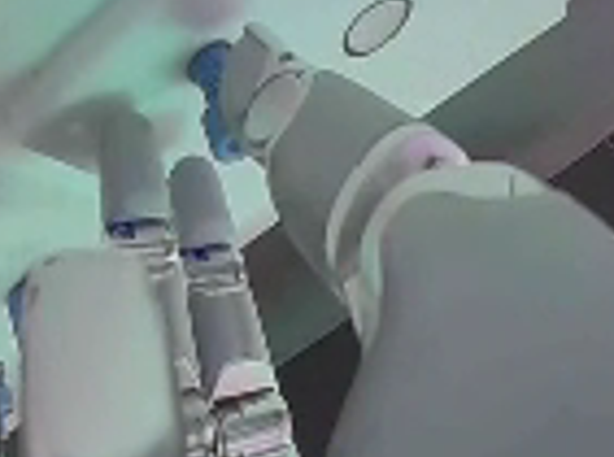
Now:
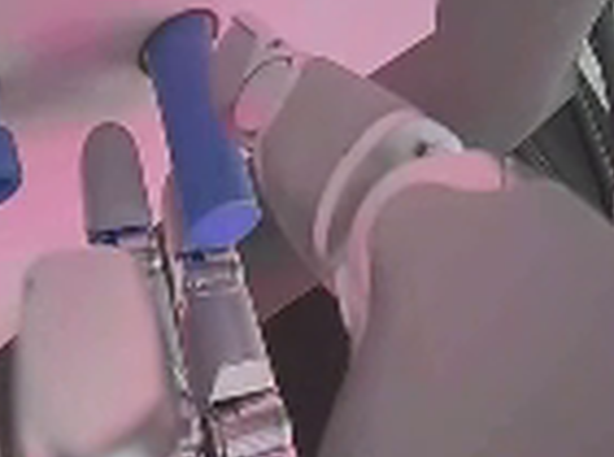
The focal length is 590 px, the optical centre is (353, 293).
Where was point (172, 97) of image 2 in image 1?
moved
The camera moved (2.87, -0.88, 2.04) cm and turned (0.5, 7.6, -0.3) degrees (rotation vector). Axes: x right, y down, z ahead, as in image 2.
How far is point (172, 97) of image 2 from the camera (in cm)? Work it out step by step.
In image 1: it moved, so can't triangulate
Depth by eye ~ 12.3 cm
